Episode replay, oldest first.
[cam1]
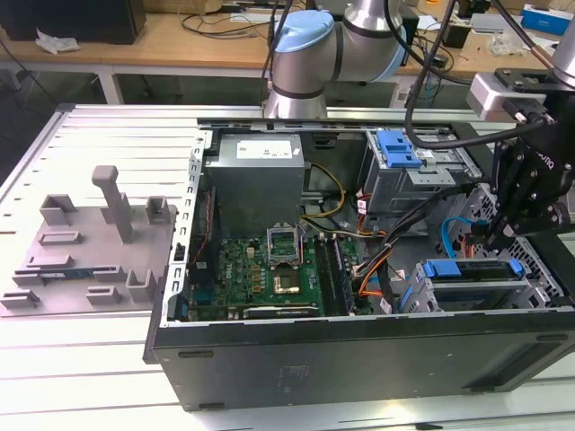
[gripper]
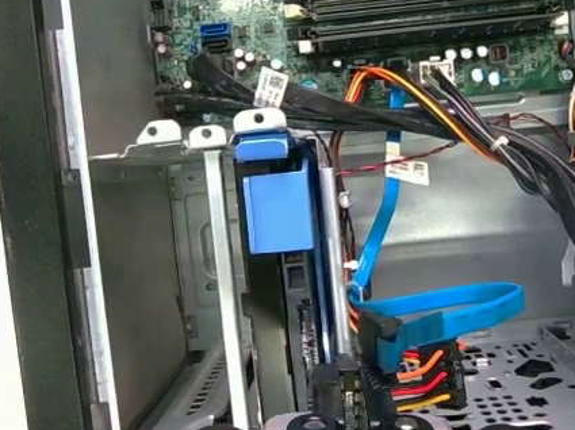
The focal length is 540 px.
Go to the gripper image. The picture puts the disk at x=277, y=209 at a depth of 7 inches.
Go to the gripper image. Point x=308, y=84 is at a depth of 12 inches.
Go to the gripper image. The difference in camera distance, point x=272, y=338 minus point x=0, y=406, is -7 inches.
